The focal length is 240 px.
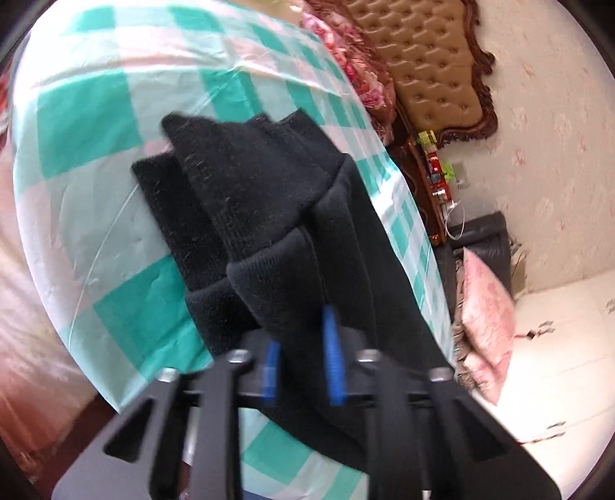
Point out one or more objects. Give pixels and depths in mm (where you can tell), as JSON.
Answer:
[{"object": "tablecloth", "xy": [88, 115]}, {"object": "cuffs", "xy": [238, 165]}, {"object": "cluttered nightstand", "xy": [434, 173], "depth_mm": 1160}, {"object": "pants", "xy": [261, 200]}]

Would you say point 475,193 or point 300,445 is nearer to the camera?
point 300,445

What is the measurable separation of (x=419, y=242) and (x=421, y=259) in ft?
0.15

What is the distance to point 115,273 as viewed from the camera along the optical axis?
0.08 meters

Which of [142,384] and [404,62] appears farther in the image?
[404,62]

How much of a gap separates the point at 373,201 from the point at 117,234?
330 mm

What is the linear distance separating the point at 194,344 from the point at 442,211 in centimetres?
141.4

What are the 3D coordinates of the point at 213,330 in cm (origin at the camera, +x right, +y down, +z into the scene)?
(-4.2, 3.5, 9.7)

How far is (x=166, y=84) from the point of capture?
0.10 meters

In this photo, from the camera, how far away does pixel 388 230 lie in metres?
0.36

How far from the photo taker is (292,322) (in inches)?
3.74

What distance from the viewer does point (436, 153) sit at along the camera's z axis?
1.16m

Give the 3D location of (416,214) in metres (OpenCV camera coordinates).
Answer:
(0.282, -0.097, 0.558)

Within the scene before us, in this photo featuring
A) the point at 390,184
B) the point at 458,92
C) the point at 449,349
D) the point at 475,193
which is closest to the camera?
the point at 390,184

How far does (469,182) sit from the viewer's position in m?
1.22

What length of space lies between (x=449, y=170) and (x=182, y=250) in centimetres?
150.3

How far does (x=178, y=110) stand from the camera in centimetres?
10.8

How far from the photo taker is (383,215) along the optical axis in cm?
36.4
